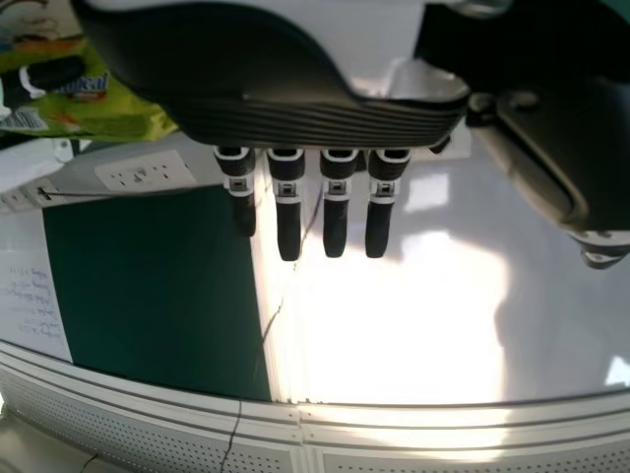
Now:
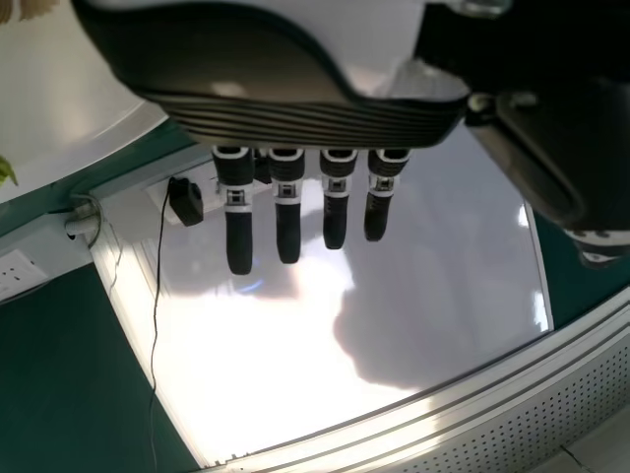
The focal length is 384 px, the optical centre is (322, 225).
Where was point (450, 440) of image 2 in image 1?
[508, 459]
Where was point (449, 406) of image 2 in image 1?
[525, 424]
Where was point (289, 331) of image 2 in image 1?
[408, 299]
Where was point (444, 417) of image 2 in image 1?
[516, 433]
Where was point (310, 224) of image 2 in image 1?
[461, 203]
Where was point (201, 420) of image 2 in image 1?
[292, 356]
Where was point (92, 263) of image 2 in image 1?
[241, 180]
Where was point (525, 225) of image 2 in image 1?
out of view
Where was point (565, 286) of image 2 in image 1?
out of view
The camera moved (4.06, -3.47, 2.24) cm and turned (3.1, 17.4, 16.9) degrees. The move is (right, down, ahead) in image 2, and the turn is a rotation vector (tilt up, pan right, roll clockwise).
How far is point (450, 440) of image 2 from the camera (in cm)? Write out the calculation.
Same point in image 1: (508, 459)
Lens distortion: too large to triangulate
Depth ≈ 64.6 cm
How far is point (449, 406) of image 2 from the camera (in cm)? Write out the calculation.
Same point in image 1: (525, 424)
Lens distortion: too large to triangulate
Depth ≈ 63.8 cm
